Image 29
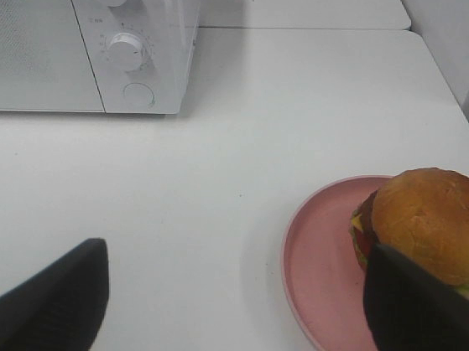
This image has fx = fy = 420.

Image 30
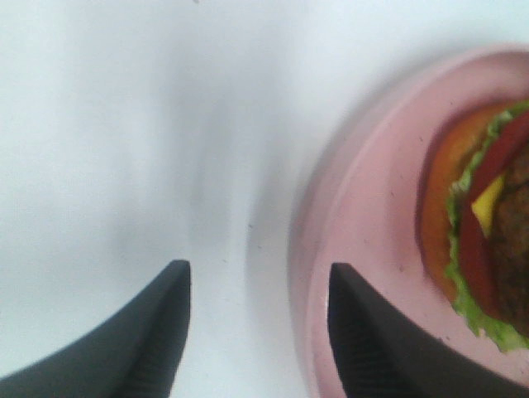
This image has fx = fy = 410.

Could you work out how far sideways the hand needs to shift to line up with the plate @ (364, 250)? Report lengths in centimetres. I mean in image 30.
4.5 right
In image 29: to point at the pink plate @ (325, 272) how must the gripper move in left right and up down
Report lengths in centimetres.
7.7 right and 14.8 down
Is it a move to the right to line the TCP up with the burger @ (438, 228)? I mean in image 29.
Yes.
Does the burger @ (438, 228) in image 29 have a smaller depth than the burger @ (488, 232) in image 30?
No.
